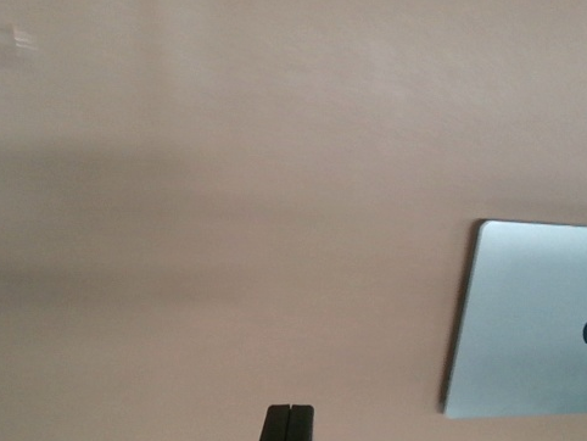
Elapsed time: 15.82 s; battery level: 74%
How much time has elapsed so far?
The elapsed time is 15.82 s.
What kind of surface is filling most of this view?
A plain, smooth beige surface
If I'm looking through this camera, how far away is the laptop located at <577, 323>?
0.470 meters.
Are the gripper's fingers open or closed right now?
Closed
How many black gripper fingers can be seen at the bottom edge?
Two
